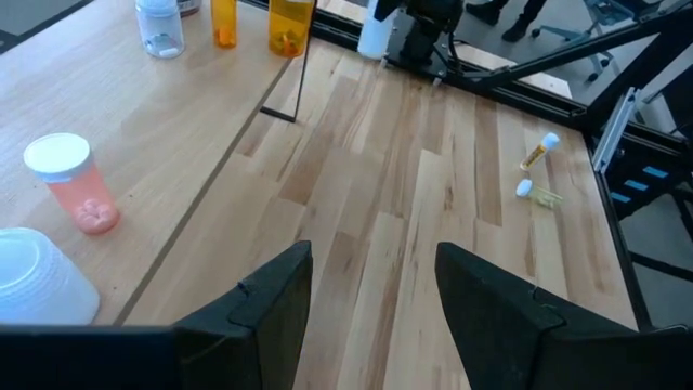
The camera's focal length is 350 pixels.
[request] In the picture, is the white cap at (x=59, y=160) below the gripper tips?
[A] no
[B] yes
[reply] A
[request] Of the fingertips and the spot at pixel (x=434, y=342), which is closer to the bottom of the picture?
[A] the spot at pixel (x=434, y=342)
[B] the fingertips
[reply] A
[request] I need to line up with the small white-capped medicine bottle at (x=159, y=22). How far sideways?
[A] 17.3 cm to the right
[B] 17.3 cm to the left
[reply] B
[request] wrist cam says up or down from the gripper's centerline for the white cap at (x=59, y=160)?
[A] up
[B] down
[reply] A
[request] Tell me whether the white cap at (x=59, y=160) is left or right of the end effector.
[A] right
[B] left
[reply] B
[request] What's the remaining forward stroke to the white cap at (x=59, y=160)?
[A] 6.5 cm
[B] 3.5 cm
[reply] A
